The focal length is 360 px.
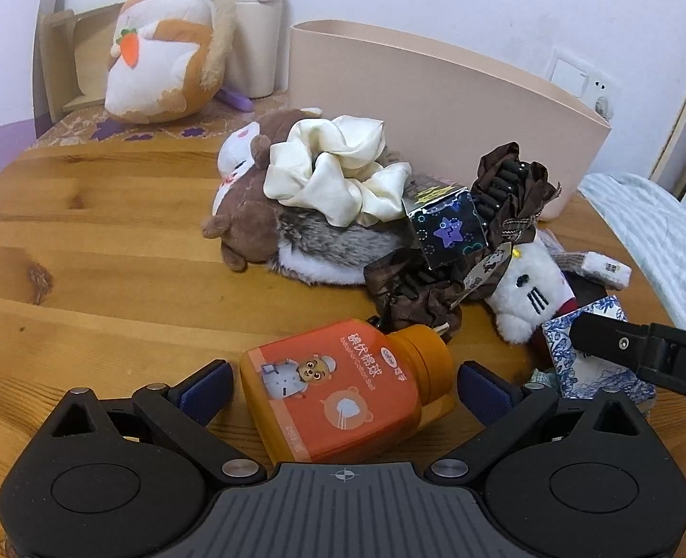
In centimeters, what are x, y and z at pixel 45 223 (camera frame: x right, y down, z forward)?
(-24.1, -4.5, 21.1)

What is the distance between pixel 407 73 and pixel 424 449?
0.240 metres

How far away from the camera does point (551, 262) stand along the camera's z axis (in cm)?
18.3

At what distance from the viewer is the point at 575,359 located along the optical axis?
14.7 cm

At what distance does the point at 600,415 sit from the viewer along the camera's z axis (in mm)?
69

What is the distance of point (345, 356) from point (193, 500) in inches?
3.22

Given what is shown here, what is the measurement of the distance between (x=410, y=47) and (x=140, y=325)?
0.421 metres

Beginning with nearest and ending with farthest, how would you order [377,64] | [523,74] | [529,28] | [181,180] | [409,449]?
1. [409,449]
2. [377,64]
3. [181,180]
4. [523,74]
5. [529,28]

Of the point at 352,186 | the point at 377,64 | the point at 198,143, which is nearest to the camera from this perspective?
the point at 352,186

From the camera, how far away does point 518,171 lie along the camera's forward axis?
6.60 inches

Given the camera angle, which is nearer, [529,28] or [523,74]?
[523,74]

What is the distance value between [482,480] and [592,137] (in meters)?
0.291

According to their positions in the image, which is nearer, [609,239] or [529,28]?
[609,239]

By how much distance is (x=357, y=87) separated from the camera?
0.798 ft

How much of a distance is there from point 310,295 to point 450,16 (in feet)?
1.540

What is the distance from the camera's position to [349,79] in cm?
24.0

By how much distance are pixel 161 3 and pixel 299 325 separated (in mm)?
358

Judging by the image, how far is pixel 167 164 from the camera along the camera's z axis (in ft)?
0.937

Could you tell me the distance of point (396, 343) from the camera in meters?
0.134

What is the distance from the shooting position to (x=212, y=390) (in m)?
0.119

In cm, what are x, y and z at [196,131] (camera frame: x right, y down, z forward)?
(-15.8, -15.9, 33.8)

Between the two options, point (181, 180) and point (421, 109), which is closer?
point (421, 109)

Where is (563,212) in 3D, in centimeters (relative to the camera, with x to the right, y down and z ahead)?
(25.0, -7.6, 34.4)
